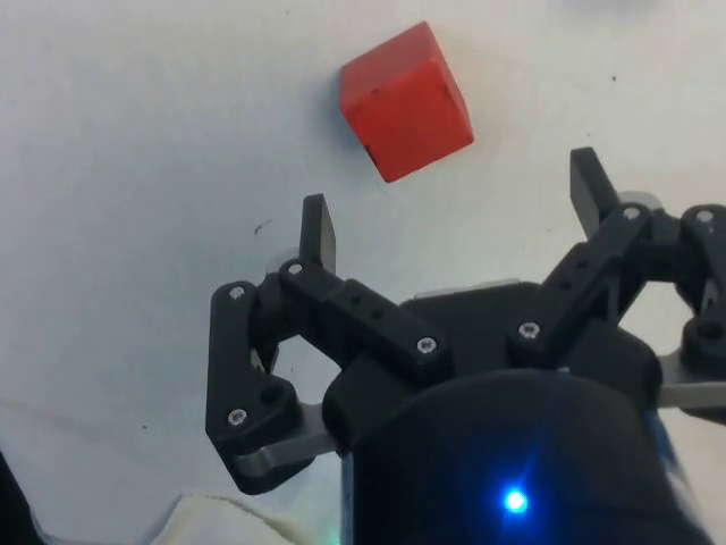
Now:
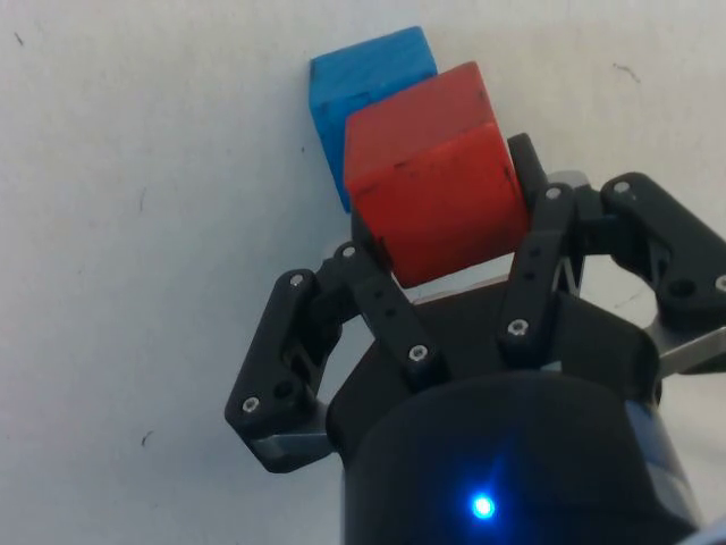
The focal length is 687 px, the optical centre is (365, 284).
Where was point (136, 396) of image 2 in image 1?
[277, 180]
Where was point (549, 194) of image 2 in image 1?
moved
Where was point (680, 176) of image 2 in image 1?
out of view
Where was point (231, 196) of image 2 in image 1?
out of view
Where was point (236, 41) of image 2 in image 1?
out of view
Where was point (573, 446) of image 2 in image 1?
on the gripper
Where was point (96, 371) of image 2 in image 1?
[253, 140]
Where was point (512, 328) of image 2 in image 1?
moved
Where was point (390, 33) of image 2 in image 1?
out of view
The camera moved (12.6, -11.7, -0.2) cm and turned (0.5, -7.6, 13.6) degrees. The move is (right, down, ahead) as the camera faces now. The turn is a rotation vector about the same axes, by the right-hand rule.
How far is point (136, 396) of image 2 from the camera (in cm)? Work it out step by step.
Same point in image 1: (277, 180)
Lens distortion: small
Without the rotation = (277, 180) rotated by (-0.5, 7.6, -13.6) degrees = (347, 200)
Shift in x = 347 − 136 = 211 px
Pixels from centre = 347 − 365 = -18 px
Depth = (focal length × move right − pixels from centre × move ahead) ÷ shift = (687 × 12.6 − (-18) × (-0.2)) ÷ 211 = (8656.2 − 3.6) ÷ 211 = 8652.6 ÷ 211 = 41.0 cm
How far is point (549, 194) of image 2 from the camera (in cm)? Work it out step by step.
Same point in image 1: it moved, so can't triangulate
Depth ≈ 18.0 cm
